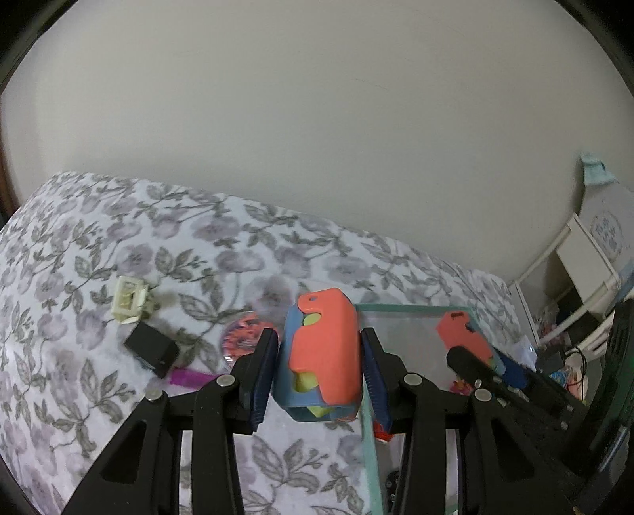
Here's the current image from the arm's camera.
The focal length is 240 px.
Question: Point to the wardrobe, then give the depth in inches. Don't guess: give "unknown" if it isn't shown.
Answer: unknown

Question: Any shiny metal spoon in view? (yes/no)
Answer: No.

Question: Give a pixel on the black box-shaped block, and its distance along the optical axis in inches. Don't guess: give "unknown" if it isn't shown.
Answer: [153, 349], 7.6 inches

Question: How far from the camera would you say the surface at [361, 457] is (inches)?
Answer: 8.0 inches.

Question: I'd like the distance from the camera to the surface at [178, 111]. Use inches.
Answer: 12.2 inches.

